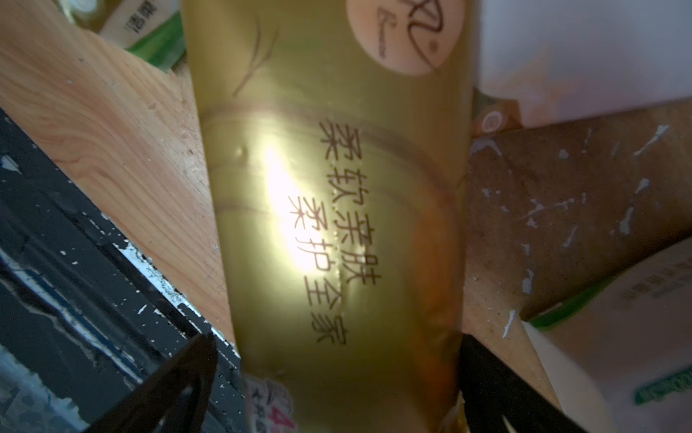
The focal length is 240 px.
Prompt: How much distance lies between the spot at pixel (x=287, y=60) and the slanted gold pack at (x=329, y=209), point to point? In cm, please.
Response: It's about 3.7 centimetres.

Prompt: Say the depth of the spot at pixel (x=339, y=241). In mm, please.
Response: About 67 millimetres.

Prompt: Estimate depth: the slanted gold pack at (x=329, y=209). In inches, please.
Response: 2.6 inches or so.

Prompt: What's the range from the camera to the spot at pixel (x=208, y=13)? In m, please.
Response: The camera is 0.063 metres from the spot at pixel (x=208, y=13).

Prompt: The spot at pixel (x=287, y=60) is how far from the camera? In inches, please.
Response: That's 2.4 inches.

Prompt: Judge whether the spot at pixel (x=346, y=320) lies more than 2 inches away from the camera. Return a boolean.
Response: true

